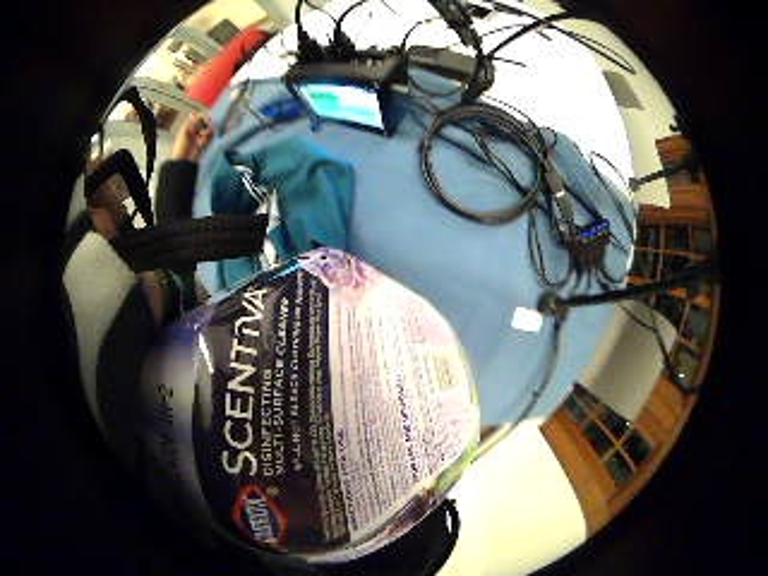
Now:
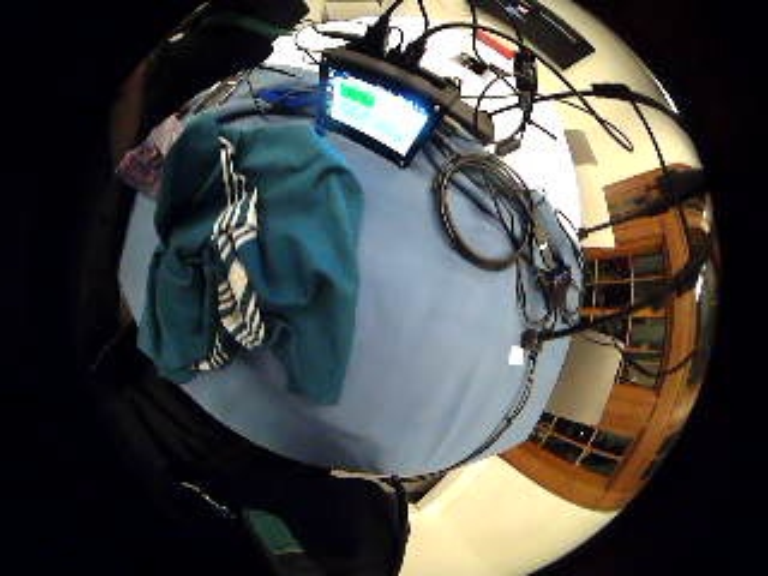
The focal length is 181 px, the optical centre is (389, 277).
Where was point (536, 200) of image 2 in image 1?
[551, 140]
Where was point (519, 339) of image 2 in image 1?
[535, 302]
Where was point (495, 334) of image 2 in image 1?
[502, 295]
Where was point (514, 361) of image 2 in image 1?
[527, 326]
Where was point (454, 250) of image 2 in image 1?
[447, 208]
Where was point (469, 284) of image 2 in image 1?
[465, 240]
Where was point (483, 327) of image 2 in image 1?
[484, 284]
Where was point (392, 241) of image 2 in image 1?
[383, 207]
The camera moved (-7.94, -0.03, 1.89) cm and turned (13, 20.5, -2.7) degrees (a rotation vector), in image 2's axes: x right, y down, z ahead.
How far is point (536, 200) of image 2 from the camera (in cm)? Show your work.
In image 1: (551, 140)
Lens distortion: too large to triangulate
Depth ≈ 22.2 cm
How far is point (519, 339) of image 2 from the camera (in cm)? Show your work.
In image 1: (535, 302)
Lens distortion: too large to triangulate
Depth ≈ 21.8 cm
